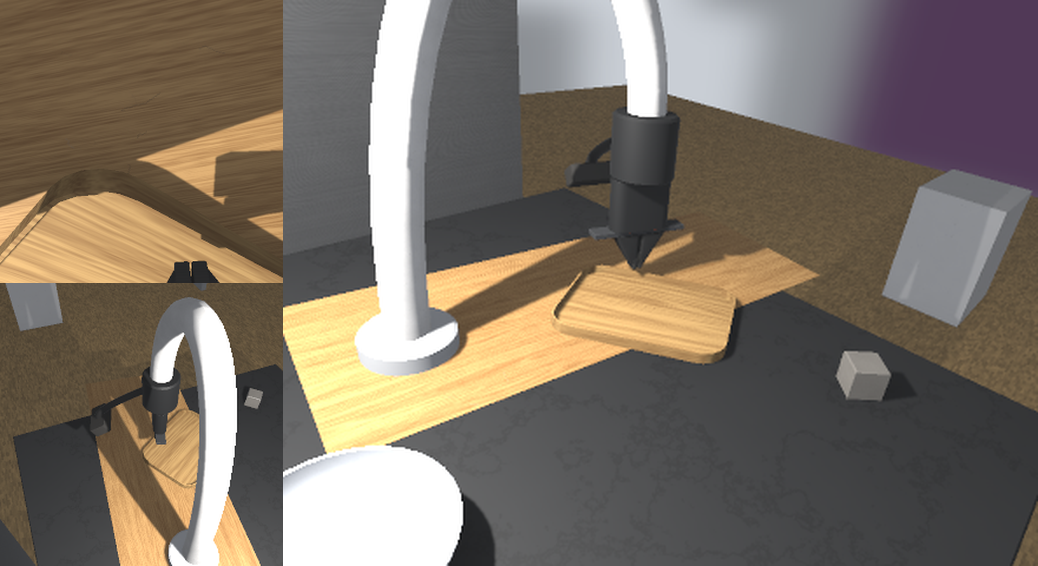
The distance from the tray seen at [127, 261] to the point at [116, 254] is one centimetre.
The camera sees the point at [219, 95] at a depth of nine centimetres.
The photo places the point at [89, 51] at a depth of nine centimetres.
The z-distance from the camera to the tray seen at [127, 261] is sixteen centimetres.
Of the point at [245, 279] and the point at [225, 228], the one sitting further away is the point at [245, 279].
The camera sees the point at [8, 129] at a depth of eleven centimetres.
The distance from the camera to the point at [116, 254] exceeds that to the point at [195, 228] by three centimetres.
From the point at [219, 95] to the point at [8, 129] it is eight centimetres.
